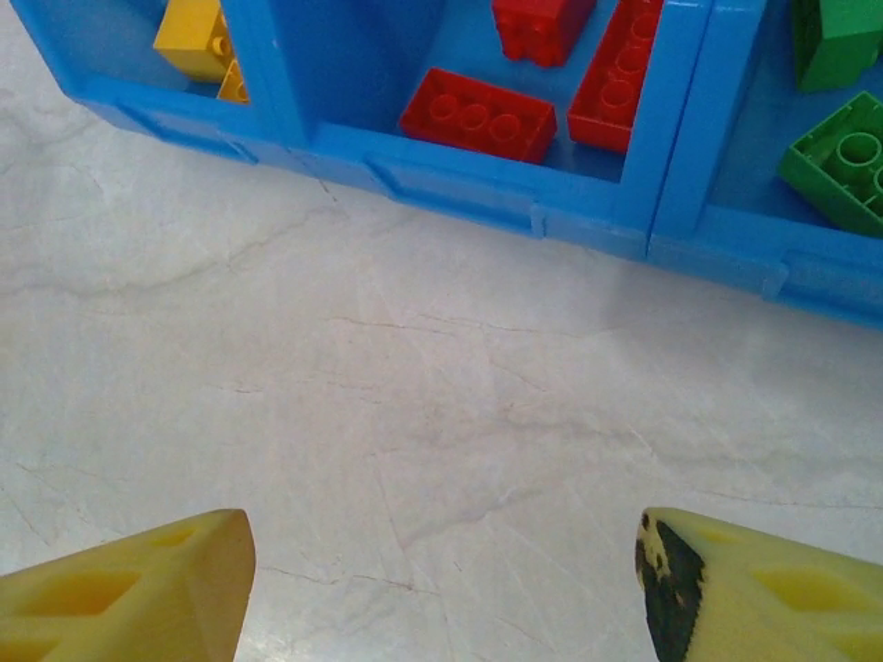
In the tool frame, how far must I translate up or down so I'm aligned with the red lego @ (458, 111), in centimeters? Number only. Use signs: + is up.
5.5

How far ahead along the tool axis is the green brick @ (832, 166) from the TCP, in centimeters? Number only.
13.5

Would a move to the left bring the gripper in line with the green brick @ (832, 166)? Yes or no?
No.

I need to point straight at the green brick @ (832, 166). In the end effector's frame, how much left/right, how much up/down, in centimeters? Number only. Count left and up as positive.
[-14.2, 4.1]

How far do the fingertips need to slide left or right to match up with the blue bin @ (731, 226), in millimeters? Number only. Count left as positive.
-90

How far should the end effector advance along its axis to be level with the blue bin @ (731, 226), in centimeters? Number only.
9.8

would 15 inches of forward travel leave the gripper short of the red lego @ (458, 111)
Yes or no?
No.

